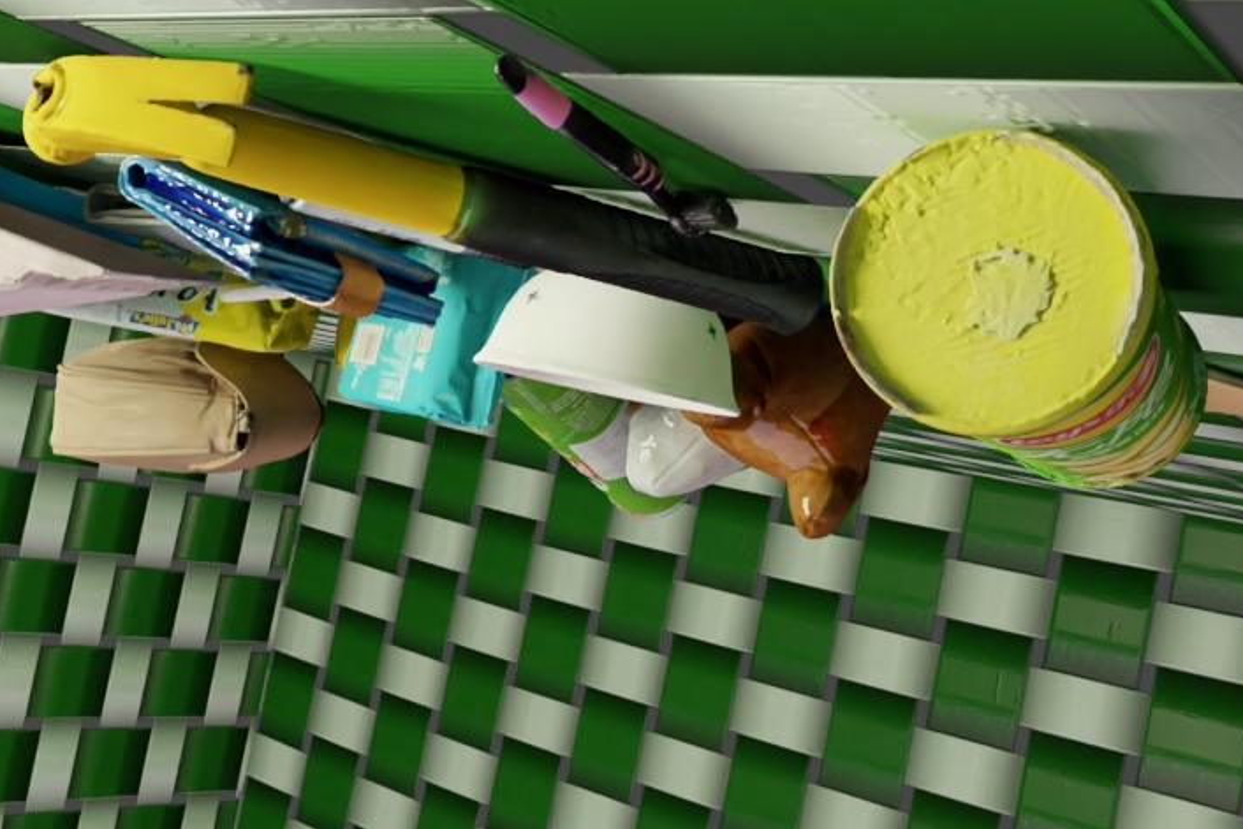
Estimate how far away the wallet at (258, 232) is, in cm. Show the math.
Edges: (117, 177), (441, 314)
Physical size parallel to the image plane ≈ 16.2 cm
Size in pixels = √((441 - 117)² + (314 - 177)²) = 352 px
Focal length ≈ 1620 px
Distance = focal length × physical size / size in pixels = 1620 × 16.2 / 352 = 74.6 cm
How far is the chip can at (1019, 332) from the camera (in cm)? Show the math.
Edges: (833, 323), (1188, 325)
Physical size parallel to the image plane ≈ 10.1 cm
Size in pixels = √((1188 - 833)² + (325 - 323)²) = 355 px
Distance = focal length × physical size / size in pixels = 1620 × 10.1 / 355 = 46.1 cm
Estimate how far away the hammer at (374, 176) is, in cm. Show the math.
Edges: (32, 85), (817, 271)
Physical size parallel to the image plane ≈ 28.6 cm
Size in pixels = √((817 - 32)² + (271 - 85)²) = 807 px
Distance = focal length × physical size / size in pixels = 1620 × 28.6 / 807 = 57.4 cm
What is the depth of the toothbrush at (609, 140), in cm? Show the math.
Edges: (494, 71), (734, 229)
Physical size parallel to the image plane ≈ 8.4 cm
Size in pixels = √((734 - 494)² + (229 - 71)²) = 287 px
Distance = focal length × physical size / size in pixels = 1620 × 8.4 / 287 = 47.4 cm
